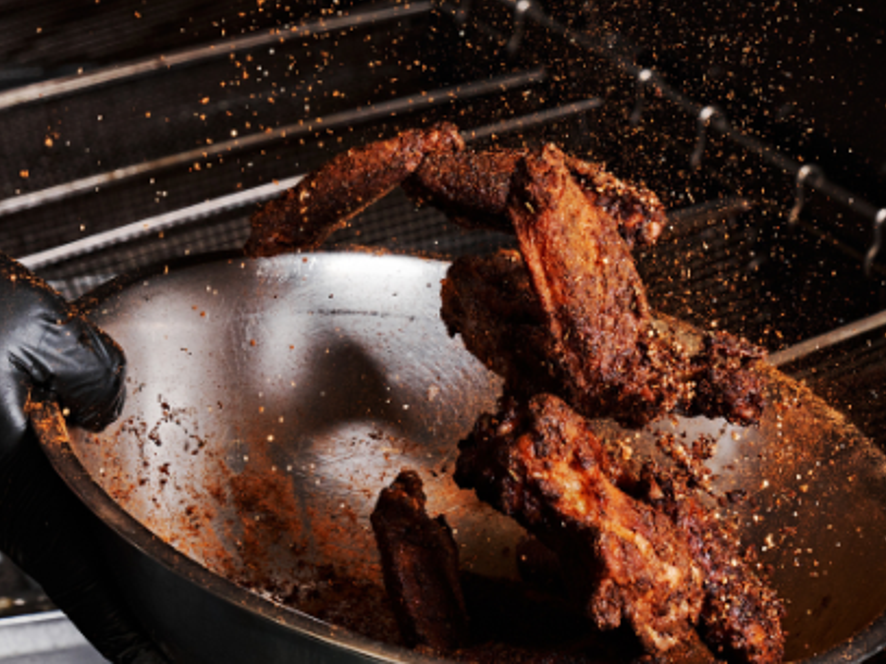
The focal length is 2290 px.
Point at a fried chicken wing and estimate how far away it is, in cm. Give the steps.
Pixel: (434, 186)
Edge pixels: (260, 207), (647, 190)
Span in the image = √((647 − 260)² + (207 − 190)²) = 387 px
Physical span ≈ 14.4 cm
Distance from the camera = focal length × physical span / span in the image = 2290 × 14.4 / 387 = 85.2 cm
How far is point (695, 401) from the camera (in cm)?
78.1
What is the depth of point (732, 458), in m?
0.820
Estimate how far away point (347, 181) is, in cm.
86.4
